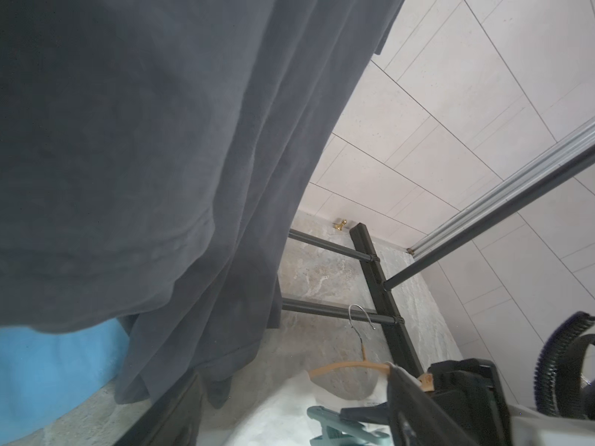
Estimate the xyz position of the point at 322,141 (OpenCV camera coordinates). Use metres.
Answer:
(0.026, -0.079, 0.266)

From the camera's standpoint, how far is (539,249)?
648mm

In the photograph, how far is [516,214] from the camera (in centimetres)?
70.4

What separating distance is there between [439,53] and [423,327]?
1.863ft

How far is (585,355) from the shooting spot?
0.118 metres

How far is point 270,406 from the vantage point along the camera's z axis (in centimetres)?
21.5

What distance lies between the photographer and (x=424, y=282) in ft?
2.580

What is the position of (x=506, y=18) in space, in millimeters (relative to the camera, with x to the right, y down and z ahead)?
(341, -312, 424)

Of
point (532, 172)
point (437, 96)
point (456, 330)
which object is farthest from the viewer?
point (456, 330)

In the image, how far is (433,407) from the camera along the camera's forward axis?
0.227 ft

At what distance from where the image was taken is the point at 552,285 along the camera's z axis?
2.006 feet

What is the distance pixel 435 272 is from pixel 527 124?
455 millimetres

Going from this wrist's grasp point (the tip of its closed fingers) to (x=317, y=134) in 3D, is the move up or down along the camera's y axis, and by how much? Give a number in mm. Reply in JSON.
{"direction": "up", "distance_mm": 137}

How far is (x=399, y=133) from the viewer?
551 millimetres

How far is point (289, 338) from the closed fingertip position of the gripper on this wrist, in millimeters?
331

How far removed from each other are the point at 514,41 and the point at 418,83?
0.165m

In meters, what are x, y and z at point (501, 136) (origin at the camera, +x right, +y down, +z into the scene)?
(0.485, -0.191, 0.603)

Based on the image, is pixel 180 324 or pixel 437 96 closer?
pixel 180 324

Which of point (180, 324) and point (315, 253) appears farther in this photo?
point (315, 253)

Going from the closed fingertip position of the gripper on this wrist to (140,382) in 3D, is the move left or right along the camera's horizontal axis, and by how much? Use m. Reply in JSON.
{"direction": "left", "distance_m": 0.154}

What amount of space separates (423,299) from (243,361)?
60.4cm

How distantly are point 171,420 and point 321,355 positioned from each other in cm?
39.0

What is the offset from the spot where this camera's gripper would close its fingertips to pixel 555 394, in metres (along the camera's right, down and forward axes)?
(0.135, 0.029, 0.034)

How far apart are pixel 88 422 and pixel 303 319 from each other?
29.7 centimetres

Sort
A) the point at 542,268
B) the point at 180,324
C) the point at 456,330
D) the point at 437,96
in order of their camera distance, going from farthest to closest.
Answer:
the point at 456,330, the point at 542,268, the point at 437,96, the point at 180,324

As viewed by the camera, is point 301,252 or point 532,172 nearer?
point 301,252

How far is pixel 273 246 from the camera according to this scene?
30.4 centimetres
